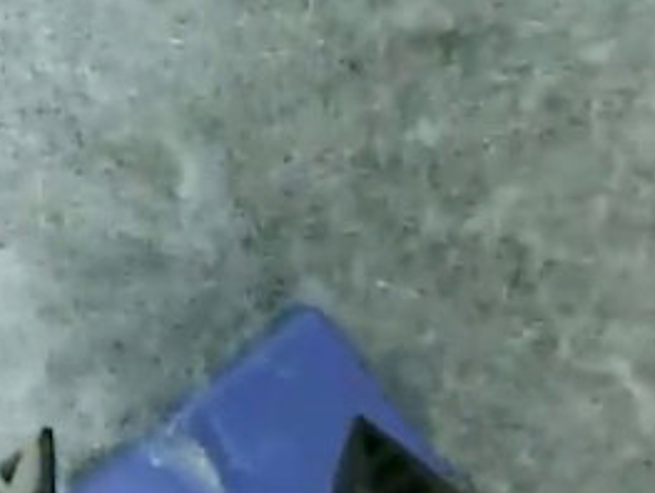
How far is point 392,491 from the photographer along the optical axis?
118 mm

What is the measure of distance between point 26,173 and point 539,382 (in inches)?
3.05

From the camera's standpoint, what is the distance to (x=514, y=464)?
0.17 metres

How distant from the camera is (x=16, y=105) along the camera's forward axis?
0.499 ft

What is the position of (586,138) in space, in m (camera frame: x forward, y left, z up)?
(0.166, -0.035, 0.015)

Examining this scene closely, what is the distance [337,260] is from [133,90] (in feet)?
0.12

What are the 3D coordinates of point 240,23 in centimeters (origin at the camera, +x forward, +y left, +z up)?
(15.7, 1.2, 3.0)

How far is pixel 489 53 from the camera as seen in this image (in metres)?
0.16

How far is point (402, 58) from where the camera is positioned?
161mm

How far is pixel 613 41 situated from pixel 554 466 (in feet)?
0.20

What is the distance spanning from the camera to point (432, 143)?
0.530 feet

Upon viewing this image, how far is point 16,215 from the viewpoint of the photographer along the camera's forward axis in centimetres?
15.2

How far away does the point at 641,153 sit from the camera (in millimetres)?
168

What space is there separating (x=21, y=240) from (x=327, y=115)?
46 mm

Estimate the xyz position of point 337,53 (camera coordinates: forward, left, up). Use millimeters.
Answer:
(159, -1, 26)

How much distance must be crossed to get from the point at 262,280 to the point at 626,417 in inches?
2.18

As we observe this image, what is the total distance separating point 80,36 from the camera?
0.504 ft

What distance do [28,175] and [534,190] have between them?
2.76 inches
